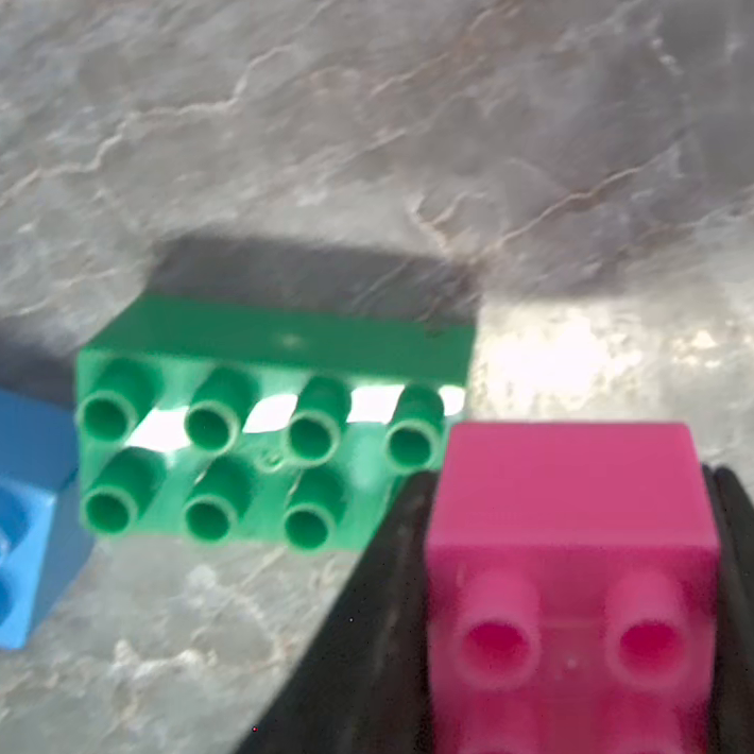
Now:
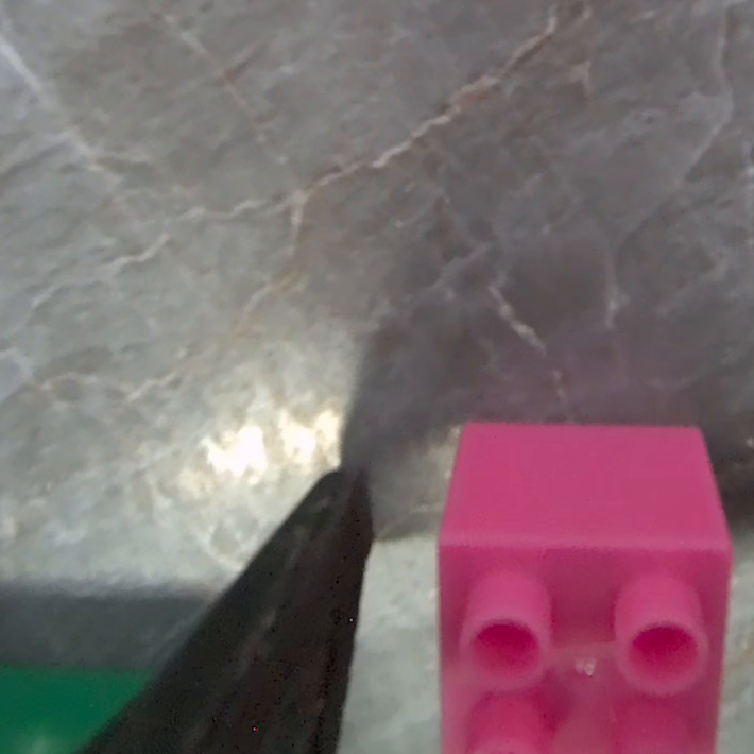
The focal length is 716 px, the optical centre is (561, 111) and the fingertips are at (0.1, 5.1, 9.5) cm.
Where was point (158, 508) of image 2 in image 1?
[381, 180]
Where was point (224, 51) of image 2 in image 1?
out of view
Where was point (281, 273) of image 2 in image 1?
[501, 1]
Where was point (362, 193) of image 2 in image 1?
out of view
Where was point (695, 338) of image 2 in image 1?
out of view
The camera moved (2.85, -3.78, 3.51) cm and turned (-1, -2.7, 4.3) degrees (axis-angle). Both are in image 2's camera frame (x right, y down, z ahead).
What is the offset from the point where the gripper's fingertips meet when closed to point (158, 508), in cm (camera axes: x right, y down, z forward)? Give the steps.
Same point in image 1: (381, 180)
Lens distortion: small
With the camera's turn undone = (381, 180) rotated by (1, 2.7, -4.3) degrees = (422, 179)
Parallax in y = 179 - 508 = -329 px
Pixels from centre = 179 - 111 = 68 px
Depth = (focal length * move down - pixels from centre * move ahead) / parallax = (716 * (-3.78) - 68 * 3.51) / (-329) = (-2706.48 - 238.68) / (-329) = -2945.16 / (-329) = 9.0 cm
Right of the camera ≈ -5.1 cm
Down from the camera ≈ 4.7 cm
Offset = (right, down, depth) - fingertips = (-5.1, 4.7, 9.0) - (0.1, 5.1, 9.5) = (-5.2, -0.4, -0.5) cm
Would the fingertips close on that exact spot? no
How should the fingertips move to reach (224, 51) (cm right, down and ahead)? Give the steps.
Same point in image 1: out of view, so can't triangulate
Depth ≈ 8.2 cm
Right of the camera = (x - centre x) * depth / focal length = (224 - 561) * 8.2 / 716 = -3.9 cm
Down from the camera = (y - centre y) * depth / focal length = (51 - 111) * 8.2 / 716 = -0.7 cm
Offset = (right, down, depth) - fingertips = (-3.9, -0.7, 8.2) - (0.1, 5.1, 9.5) = (-4.0, -5.8, -1.3) cm
Would the fingertips close on that exact spot? no
